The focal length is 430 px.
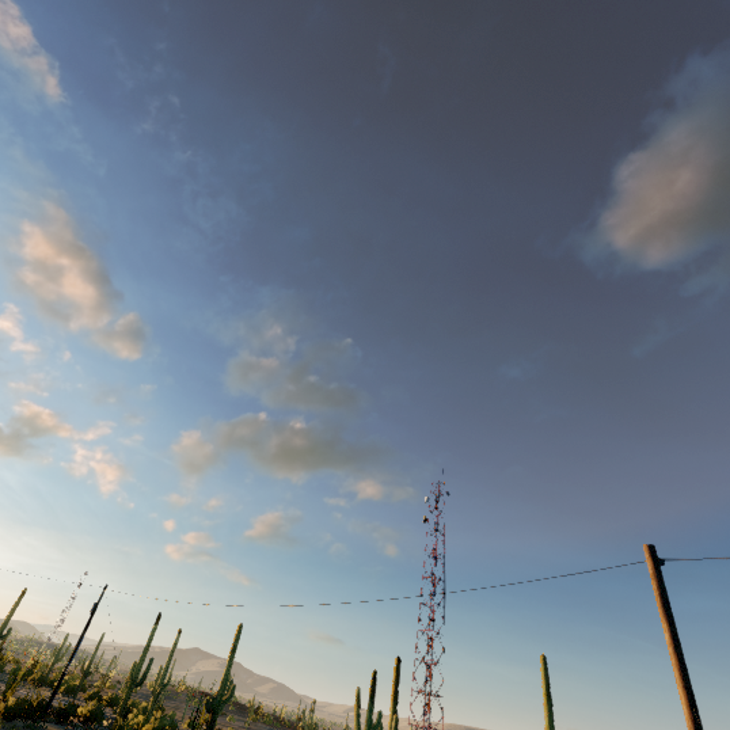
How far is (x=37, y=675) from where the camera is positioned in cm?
6289

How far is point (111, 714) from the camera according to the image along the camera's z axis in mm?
48006

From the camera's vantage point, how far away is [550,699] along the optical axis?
25748mm

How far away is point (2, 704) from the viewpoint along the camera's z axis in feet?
80.2

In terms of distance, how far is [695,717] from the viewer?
7.13m

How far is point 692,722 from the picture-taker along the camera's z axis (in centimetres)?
709

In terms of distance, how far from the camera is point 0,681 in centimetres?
4971

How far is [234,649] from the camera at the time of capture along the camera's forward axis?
35.2 meters
